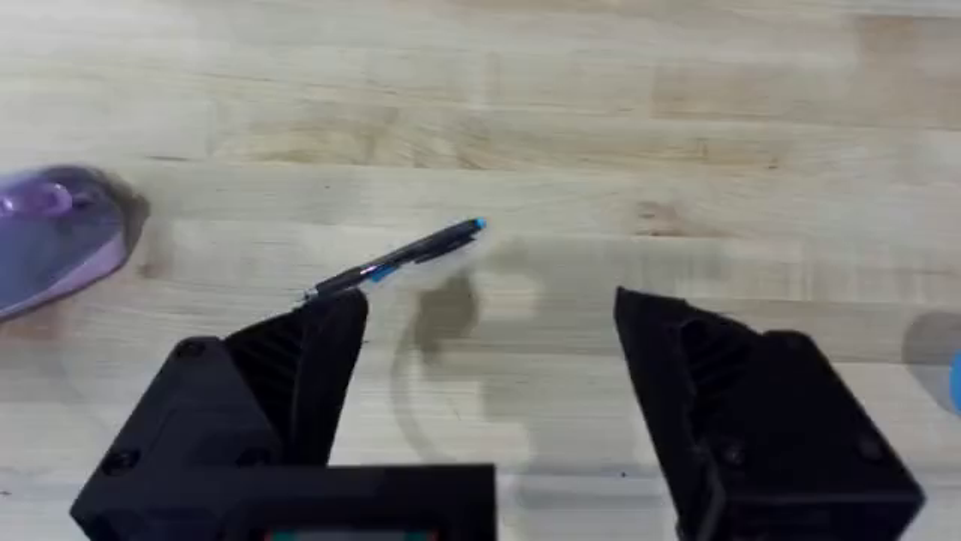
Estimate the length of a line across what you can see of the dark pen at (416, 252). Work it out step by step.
Physical span ≈ 14.5 cm
Opposite edges: (305, 300), (486, 223)
Span in the image = √((486 - 305)² + (300 - 223)²) = 197 px
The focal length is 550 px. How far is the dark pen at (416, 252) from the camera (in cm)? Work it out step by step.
Depth = focal length × physical span / span in the image = 550 × 14.5 / 197 = 40.5 cm
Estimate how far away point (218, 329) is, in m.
0.403
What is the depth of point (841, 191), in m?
0.424
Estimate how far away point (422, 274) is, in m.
0.410
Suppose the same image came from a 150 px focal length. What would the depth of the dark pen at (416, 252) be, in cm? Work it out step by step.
Depth = focal length × physical span / span in the image = 150 × 14.5 / 197 = 11.0 cm
